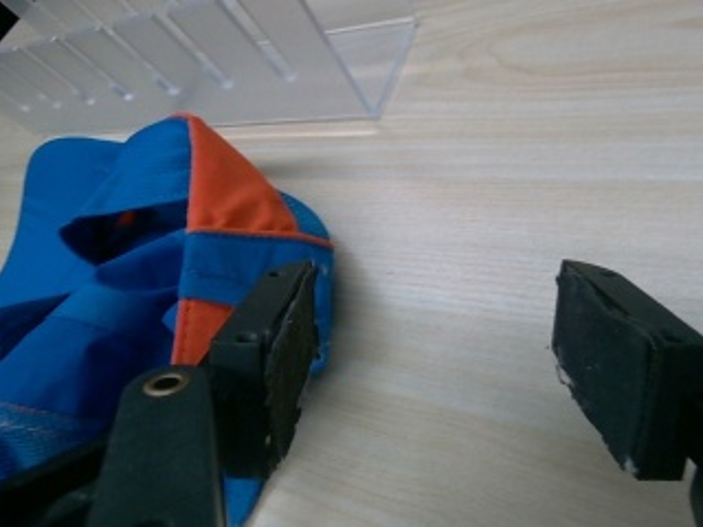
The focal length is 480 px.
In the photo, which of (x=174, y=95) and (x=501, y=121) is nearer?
(x=501, y=121)

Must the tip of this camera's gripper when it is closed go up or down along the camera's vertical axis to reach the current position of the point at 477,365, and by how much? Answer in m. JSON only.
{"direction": "down", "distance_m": 0.024}

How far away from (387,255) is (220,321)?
0.218 feet

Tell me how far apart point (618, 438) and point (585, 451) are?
1.90 inches

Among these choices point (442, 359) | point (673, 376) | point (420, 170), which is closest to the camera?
point (673, 376)

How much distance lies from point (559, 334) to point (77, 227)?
0.687 ft

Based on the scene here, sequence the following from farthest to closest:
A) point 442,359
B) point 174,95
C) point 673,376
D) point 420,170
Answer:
1. point 174,95
2. point 420,170
3. point 442,359
4. point 673,376

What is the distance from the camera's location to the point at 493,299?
146 millimetres

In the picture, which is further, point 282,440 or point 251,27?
point 251,27

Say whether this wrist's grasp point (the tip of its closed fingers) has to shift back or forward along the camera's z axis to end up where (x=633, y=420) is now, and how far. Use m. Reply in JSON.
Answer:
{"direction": "back", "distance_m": 0.043}

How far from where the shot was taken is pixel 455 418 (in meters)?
0.13

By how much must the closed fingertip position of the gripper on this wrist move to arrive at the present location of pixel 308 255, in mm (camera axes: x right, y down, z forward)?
(-32, -9, 38)

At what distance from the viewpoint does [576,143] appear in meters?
0.16

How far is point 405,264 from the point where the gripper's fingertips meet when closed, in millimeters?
57

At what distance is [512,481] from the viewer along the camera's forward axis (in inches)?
4.69

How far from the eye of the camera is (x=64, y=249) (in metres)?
0.26

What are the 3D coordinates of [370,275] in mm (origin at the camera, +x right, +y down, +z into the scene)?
(7, 4, 172)

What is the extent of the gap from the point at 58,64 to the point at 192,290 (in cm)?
21.3

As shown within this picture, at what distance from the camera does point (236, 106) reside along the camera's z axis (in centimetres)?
24.1

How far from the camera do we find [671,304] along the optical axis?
0.395ft

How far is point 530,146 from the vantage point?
16.6 centimetres

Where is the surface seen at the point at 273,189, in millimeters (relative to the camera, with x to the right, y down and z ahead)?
(-26, -25, 163)

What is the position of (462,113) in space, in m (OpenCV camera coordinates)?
(0.045, -0.061, 0.189)

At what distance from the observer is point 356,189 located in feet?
0.64

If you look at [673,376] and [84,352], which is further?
[84,352]

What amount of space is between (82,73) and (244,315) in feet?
0.82
